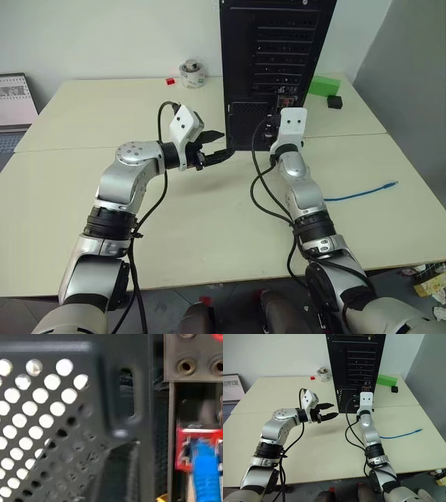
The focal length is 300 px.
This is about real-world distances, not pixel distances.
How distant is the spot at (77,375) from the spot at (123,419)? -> 2.5 cm
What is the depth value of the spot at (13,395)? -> 12.2 cm
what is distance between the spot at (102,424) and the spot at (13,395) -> 3.6 cm
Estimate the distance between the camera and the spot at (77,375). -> 11.2 cm
